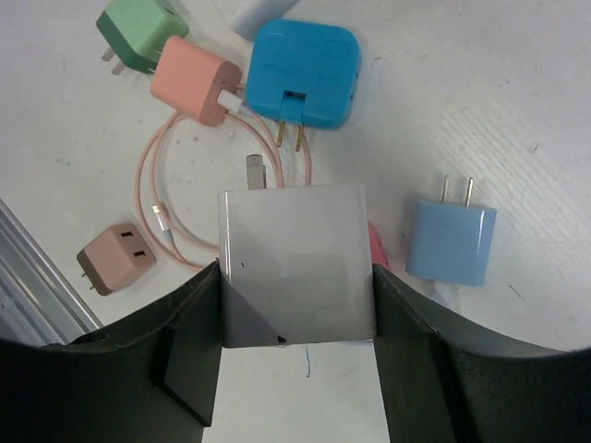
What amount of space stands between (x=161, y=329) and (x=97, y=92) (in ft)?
0.885

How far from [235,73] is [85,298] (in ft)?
0.785

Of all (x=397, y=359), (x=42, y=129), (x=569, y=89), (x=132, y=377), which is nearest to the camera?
(x=132, y=377)

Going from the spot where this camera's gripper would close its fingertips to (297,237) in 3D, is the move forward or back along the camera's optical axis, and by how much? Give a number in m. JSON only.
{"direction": "back", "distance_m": 0.025}

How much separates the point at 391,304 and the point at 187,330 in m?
0.057

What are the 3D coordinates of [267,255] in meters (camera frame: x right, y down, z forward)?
(-0.012, 0.009, 0.123)

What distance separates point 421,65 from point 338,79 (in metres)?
0.049

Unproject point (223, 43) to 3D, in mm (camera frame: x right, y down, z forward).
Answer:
(-53, -123, 241)

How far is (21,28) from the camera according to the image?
0.292 metres

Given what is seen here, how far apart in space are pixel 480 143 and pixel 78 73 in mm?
298

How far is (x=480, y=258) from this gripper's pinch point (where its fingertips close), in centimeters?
10.4

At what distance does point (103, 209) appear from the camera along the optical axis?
29.7cm

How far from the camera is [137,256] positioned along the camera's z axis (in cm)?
27.4

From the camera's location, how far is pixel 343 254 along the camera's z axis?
0.124 metres

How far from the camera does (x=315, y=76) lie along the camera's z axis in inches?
8.21

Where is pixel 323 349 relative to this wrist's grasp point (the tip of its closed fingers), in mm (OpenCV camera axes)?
(16, 68, 107)

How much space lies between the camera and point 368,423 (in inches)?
10.05

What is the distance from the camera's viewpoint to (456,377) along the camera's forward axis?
6.2cm

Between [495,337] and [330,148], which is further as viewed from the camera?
[330,148]

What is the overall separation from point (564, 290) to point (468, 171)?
0.086m

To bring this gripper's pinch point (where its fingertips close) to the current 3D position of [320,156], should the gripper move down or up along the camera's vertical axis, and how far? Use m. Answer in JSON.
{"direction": "up", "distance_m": 0.063}

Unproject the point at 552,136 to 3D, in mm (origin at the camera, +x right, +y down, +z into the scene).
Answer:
(134, -49, 192)

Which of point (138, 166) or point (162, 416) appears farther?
point (138, 166)

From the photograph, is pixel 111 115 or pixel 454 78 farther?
pixel 111 115

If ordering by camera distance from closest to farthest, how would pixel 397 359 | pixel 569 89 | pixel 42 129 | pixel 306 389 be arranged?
pixel 397 359 → pixel 569 89 → pixel 306 389 → pixel 42 129

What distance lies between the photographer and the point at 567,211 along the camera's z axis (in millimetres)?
196

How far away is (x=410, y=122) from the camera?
0.700ft
